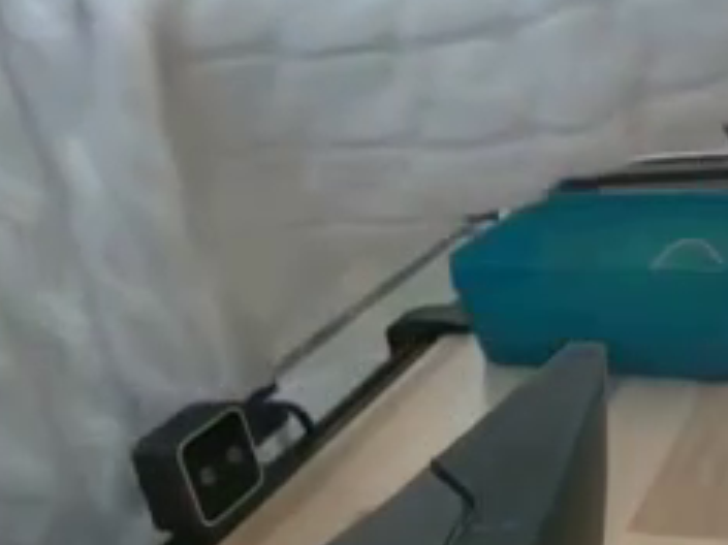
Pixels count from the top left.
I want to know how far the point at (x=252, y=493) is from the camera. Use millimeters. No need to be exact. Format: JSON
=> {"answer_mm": 509}
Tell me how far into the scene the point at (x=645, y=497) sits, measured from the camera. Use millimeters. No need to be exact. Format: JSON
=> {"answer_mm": 434}
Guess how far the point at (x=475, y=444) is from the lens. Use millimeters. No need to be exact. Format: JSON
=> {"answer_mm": 80}
